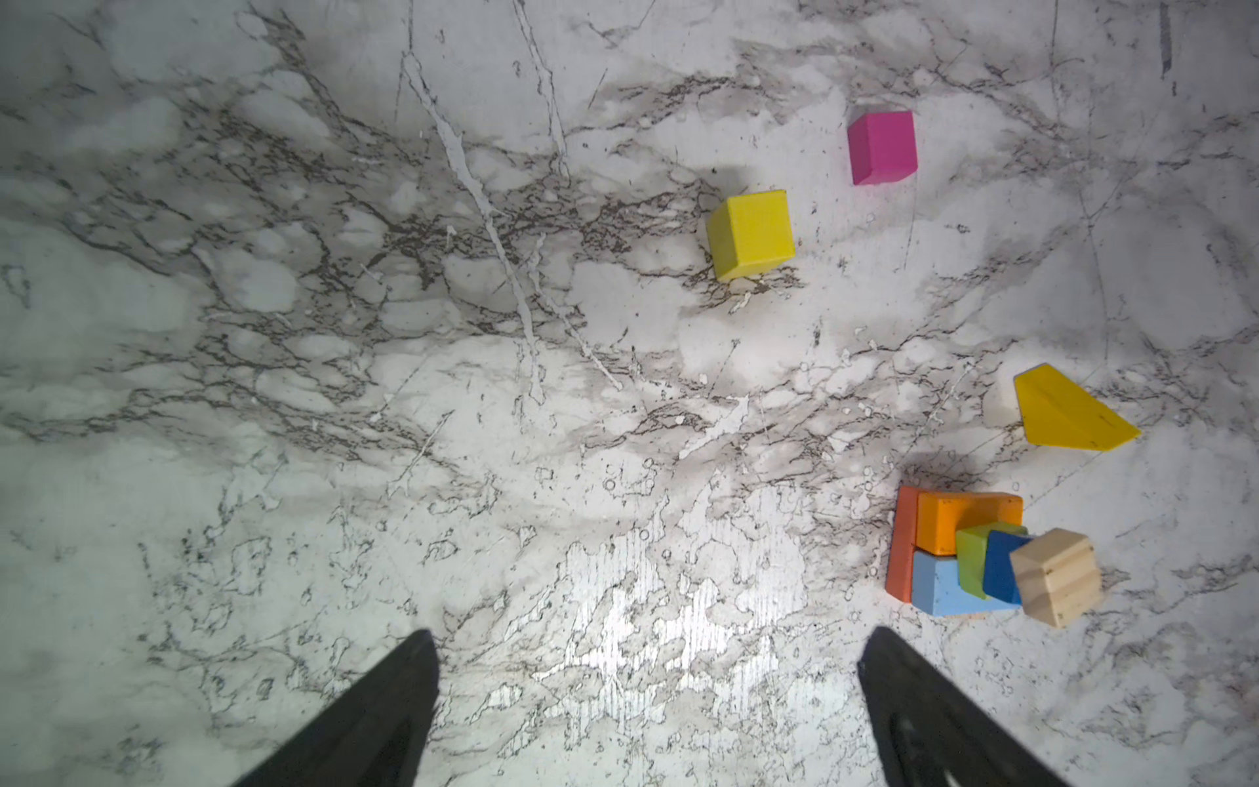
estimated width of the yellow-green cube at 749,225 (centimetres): 3.8
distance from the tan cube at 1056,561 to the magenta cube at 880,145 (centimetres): 20.4
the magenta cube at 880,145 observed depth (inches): 9.2
